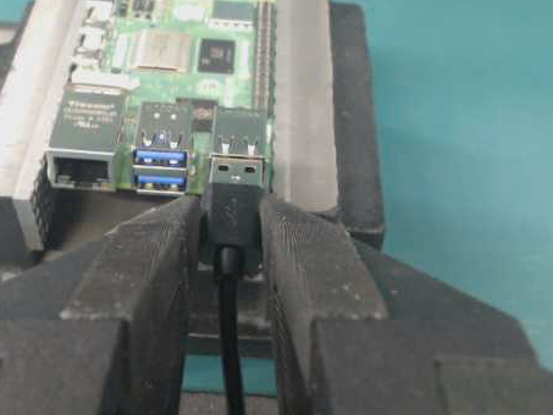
* **point (391, 355) distance from viewpoint (inches):** 3.3
* **camera-to-point (330, 20) distance (inches):** 9.8
* **further back: point (216, 126) or point (310, 258):** point (216, 126)
* **point (10, 316) ↔ point (184, 405) distance (inches):** 4.7
* **lens-to-point (184, 405) distance (inches):** 7.9
